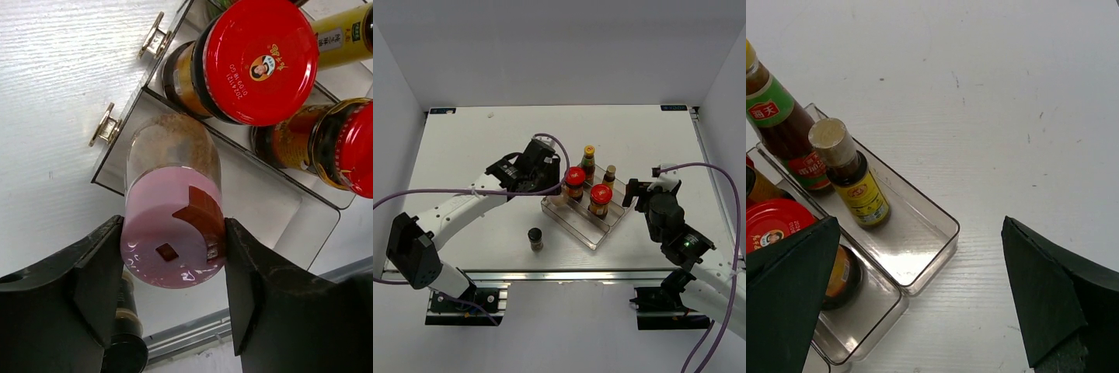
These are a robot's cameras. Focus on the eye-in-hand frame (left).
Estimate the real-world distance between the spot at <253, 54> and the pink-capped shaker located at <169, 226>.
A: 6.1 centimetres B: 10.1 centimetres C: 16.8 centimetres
B

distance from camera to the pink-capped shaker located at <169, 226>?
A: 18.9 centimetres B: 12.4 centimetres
B

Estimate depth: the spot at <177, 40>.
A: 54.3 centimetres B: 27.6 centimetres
B

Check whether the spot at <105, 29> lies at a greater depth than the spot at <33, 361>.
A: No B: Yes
B

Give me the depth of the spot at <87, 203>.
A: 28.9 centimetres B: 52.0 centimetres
A

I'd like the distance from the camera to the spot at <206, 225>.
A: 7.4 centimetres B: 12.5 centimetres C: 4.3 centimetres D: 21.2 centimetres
B

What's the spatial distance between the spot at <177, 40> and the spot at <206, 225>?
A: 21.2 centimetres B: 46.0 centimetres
A

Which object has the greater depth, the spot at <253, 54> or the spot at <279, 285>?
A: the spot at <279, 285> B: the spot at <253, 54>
B

